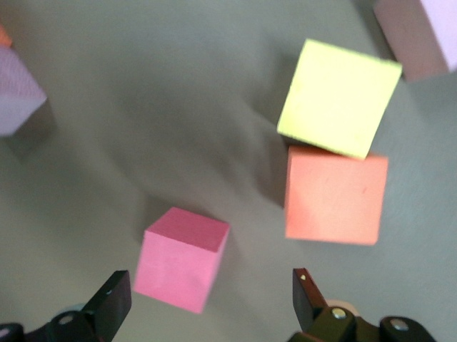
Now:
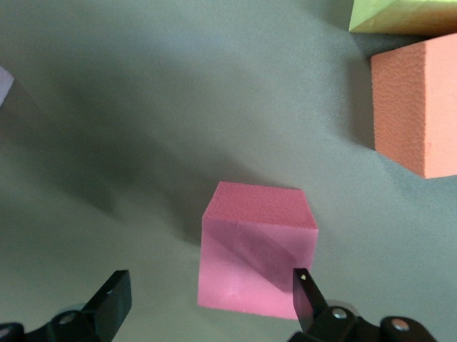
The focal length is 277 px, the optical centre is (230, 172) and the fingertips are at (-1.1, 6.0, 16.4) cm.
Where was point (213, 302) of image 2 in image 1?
[143, 289]
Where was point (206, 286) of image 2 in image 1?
[142, 278]
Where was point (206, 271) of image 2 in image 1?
[143, 268]
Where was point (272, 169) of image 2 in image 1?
[213, 207]
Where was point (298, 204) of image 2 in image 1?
[217, 234]
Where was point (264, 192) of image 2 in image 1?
[200, 220]
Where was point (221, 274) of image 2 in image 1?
[152, 271]
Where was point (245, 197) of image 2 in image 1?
[183, 222]
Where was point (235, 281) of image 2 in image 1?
[161, 278]
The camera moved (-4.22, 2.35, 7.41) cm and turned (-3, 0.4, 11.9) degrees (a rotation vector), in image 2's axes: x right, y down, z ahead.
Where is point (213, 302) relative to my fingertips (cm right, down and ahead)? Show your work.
In image 1: (143, 289)
Lens distortion: small
Without the rotation = (143, 289) rotated by (3, -0.4, -11.9) degrees = (167, 288)
Parallax in x = 167 - 213 = -46 px
Pixels from centre = 167 - 230 = -63 px
Depth = (focal length * move right - pixels from centre * move ahead) / parallax = (277 * (-4.22) - (-63) * 7.41) / (-46) = (-1168.94 - (-466.83)) / (-46) = -702.11 / (-46) = 15.3 cm
Right of the camera = (x - centre x) * depth / focal length = (213 - 230) * 15.3 / 277 = -0.9 cm
Down from the camera = (y - centre y) * depth / focal length = (302 - 172) * 15.3 / 277 = 7.2 cm
Offset = (right, down, depth) - fingertips = (-0.9, 7.2, 15.3) - (-1.1, 6.0, 16.4) = (0.2, 1.2, -1.1) cm
Between the fingers? maybe
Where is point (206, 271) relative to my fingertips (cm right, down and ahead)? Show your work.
In image 1: (143, 268)
Lens distortion: small
Without the rotation = (143, 268) rotated by (3, -0.4, -11.9) degrees = (162, 268)
Parallax in x = 162 - 206 = -44 px
Pixels from centre = 162 - 230 = -68 px
Depth = (focal length * move right - pixels from centre * move ahead) / parallax = (277 * (-4.22) - (-68) * 7.41) / (-44) = (-1168.94 - (-503.88)) / (-44) = -665.06 / (-44) = 15.1 cm
Right of the camera = (x - centre x) * depth / focal length = (206 - 230) * 15.1 / 277 = -1.3 cm
Down from the camera = (y - centre y) * depth / focal length = (271 - 172) * 15.1 / 277 = 5.4 cm
Offset = (right, down, depth) - fingertips = (-1.3, 5.4, 15.1) - (-1.1, 6.0, 16.4) = (-0.2, -0.6, -1.3) cm
Between the fingers? yes
